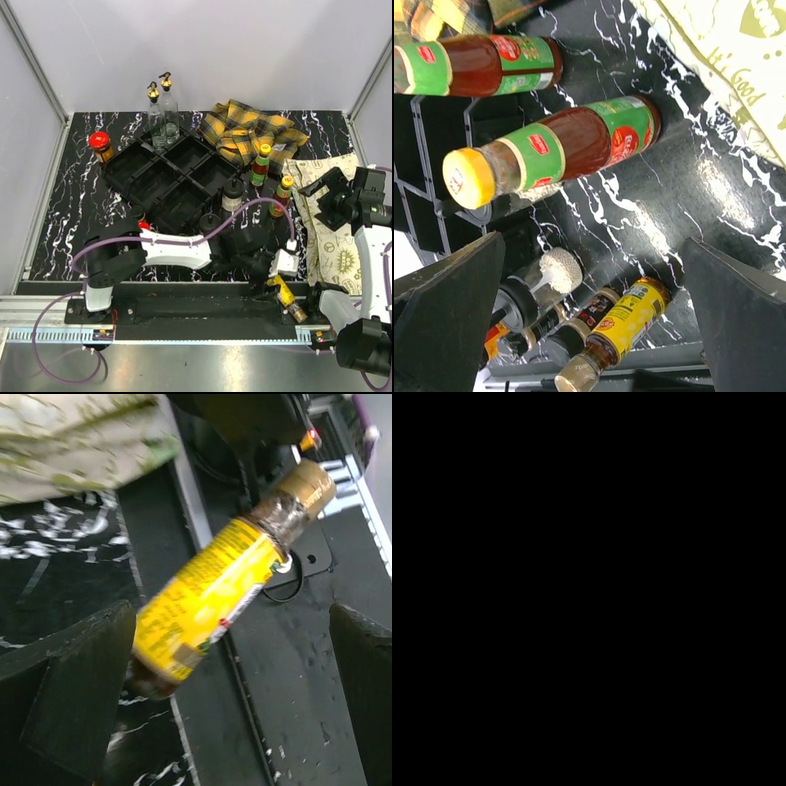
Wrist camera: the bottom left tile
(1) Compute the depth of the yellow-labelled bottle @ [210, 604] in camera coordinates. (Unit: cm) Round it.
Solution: About 18 cm
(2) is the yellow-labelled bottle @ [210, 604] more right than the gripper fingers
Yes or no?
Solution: No
